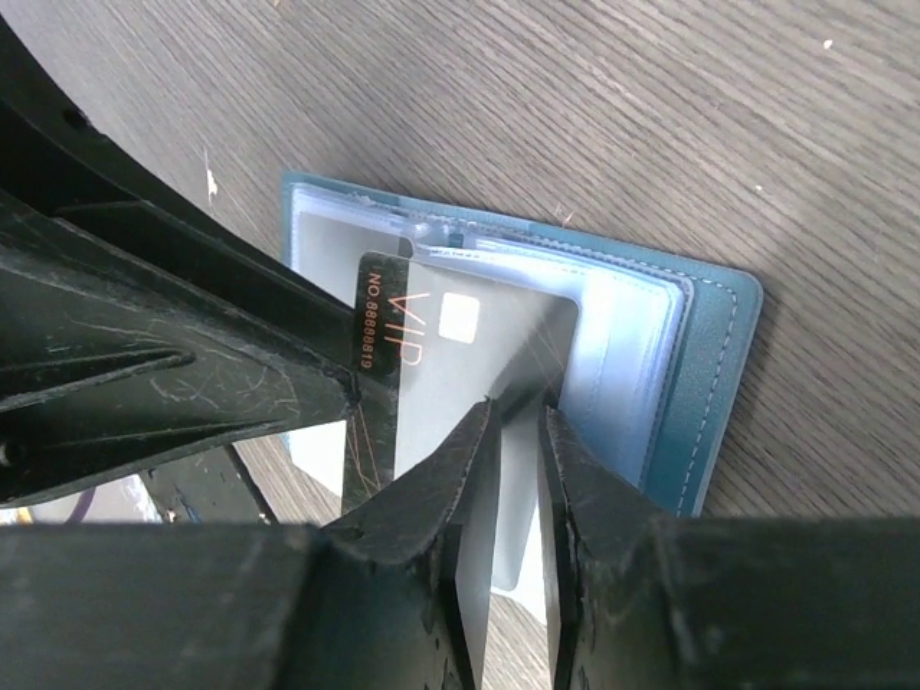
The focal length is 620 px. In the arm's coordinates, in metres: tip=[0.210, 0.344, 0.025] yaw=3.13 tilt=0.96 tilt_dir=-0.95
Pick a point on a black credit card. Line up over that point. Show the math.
Black credit card: pixel (461, 334)
Where the gripper would land: (513, 418)
Offset right in the image ≈ -0.011 m
Offset up in the image ≈ 0.020 m
Image right, in the arm's axes = (cos(yaw), sin(yaw)) = (cos(3.13), sin(3.13)) = (-1.000, 0.012)
Image up, in the arm's axes = (-sin(yaw), cos(yaw)) = (-0.012, -1.000)
Move = offset right × image right + offset up × image up = -0.011 × (-1.000, 0.012) + 0.020 × (-0.012, -1.000) = (0.011, -0.020) m
Goal = tip + move = (0.210, 0.344) + (0.011, -0.020) = (0.221, 0.324) m
Distance to move = √(0.011² + (-0.020)²) = 0.023 m
Lined up to begin with (within 0.02 m)? 0.023 ≥ 0.02, so no
